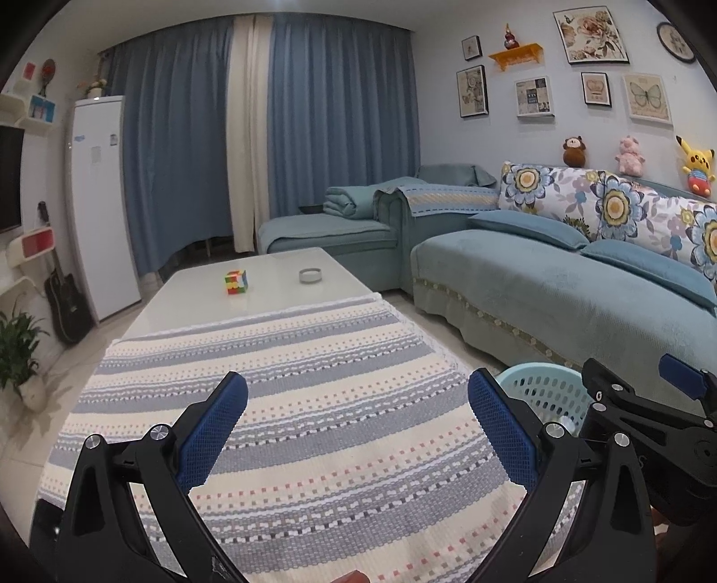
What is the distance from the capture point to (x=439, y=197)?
52.21 inches

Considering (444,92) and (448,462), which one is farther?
(444,92)

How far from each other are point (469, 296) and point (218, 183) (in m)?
2.210

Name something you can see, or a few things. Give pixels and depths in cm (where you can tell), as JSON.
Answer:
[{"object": "white coffee table", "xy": [269, 276], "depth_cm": 88.6}, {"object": "striped tablecloth", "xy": [278, 381], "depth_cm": 39.0}, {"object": "colour cube", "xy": [236, 281], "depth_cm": 74.5}, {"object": "round ashtray", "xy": [310, 275], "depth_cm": 80.9}, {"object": "basket", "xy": [545, 388], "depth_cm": 46.9}, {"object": "white fridge", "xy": [101, 202]}]

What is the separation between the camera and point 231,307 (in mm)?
659

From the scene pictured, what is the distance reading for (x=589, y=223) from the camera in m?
0.923

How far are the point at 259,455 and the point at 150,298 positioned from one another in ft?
7.397

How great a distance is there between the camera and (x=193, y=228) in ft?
6.962

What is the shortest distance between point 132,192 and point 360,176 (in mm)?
2085

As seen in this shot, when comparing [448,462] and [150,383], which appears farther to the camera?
[150,383]

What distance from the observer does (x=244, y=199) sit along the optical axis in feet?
7.102

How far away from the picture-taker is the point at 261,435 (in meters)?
0.291

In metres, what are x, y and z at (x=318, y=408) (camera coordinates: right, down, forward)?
(-0.053, 0.147, 0.339)

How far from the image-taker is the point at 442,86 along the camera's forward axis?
1.880 metres

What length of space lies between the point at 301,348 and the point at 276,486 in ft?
0.878

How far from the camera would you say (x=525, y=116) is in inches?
50.74

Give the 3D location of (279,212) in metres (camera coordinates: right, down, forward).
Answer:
(-0.695, -0.741, 2.283)

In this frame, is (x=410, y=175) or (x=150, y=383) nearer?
(x=150, y=383)
